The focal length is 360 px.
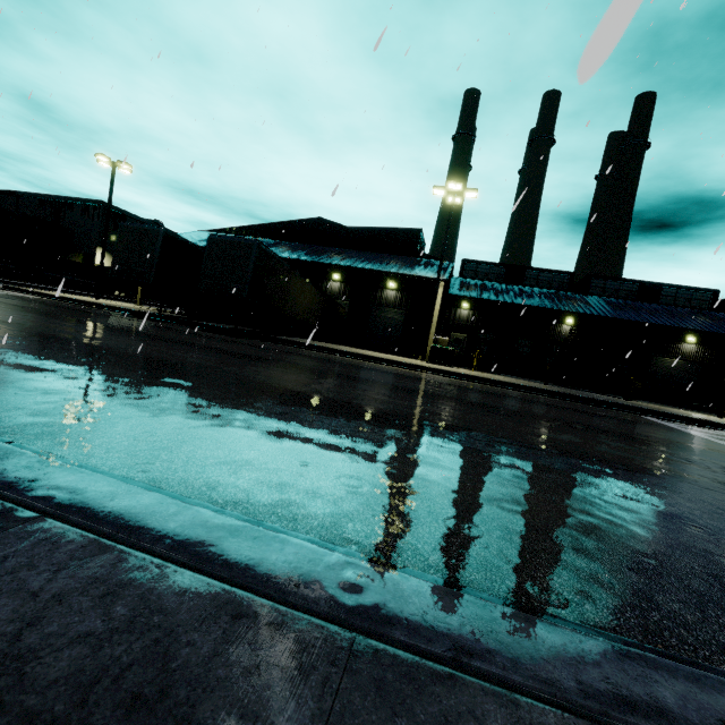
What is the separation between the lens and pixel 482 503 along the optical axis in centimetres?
291

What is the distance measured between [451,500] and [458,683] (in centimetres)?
194

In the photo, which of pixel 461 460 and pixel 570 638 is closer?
pixel 570 638

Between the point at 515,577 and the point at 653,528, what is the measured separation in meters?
1.90

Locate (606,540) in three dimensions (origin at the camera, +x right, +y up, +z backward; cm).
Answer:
(178, -130, -264)

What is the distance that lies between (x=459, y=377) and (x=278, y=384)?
11.1m

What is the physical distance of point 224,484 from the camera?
245 cm

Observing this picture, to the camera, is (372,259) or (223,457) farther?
(372,259)

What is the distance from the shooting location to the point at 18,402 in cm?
329

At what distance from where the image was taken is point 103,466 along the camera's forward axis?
240 centimetres

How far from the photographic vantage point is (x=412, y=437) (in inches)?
180

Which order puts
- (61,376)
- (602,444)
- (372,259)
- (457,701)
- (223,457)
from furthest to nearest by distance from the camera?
1. (372,259)
2. (602,444)
3. (61,376)
4. (223,457)
5. (457,701)

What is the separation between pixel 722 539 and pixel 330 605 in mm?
3732

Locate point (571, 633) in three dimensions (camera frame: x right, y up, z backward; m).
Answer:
(0.70, -0.91, -1.22)

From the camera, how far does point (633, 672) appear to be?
1.11m

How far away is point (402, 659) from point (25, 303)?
2007cm

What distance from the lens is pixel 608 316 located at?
88.3ft

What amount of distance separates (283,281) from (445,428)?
16306 mm

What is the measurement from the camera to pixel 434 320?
2405cm

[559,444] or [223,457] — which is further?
[559,444]

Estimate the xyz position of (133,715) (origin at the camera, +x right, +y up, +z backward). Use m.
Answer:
(-0.49, -0.76, -0.78)

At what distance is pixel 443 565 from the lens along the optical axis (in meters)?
1.97

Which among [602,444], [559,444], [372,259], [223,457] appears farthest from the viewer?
[372,259]
